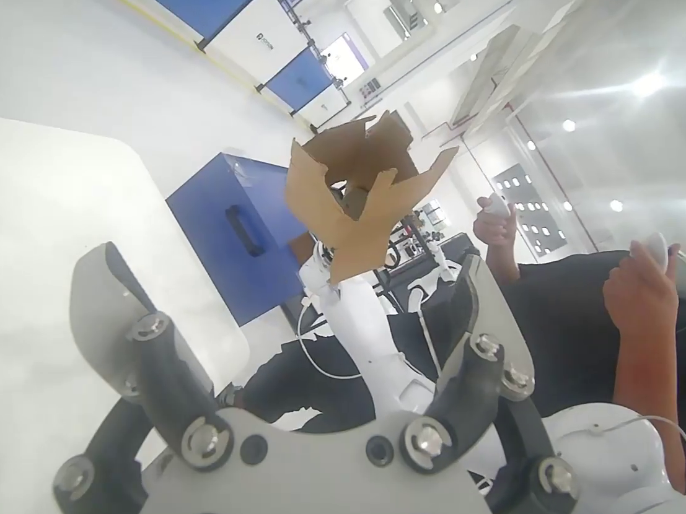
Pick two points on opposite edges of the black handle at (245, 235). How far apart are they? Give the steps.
True span: about 14.0 cm
Edges: (229, 207), (258, 256)
Apparent span = sqrt((258 - 229)^2 + (256 - 207)^2) = 57 px
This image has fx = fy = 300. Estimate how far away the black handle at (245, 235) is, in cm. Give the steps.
Depth = focal length * true span / apparent span = 300 * 14.0 / 57 = 73.7 cm
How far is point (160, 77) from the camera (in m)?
2.500
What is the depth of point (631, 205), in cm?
448.5
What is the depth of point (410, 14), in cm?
555.3
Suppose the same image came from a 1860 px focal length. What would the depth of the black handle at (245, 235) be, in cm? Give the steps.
Depth = focal length * true span / apparent span = 1860 * 14.0 / 57 = 456.8 cm
